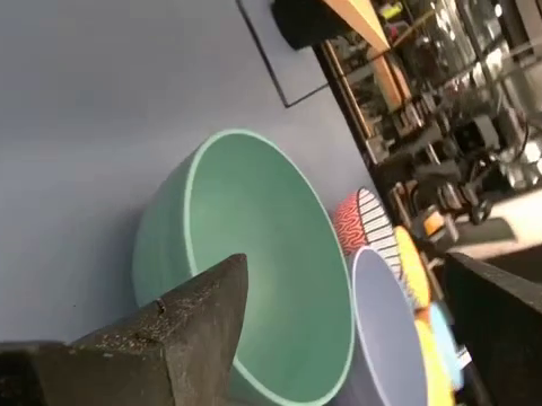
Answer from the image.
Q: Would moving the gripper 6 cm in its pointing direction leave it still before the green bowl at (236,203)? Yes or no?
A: yes
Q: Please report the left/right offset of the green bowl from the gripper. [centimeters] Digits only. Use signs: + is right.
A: -6.3
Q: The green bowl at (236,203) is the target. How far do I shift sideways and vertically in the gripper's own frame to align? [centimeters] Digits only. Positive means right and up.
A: (-6.3, -2.7)
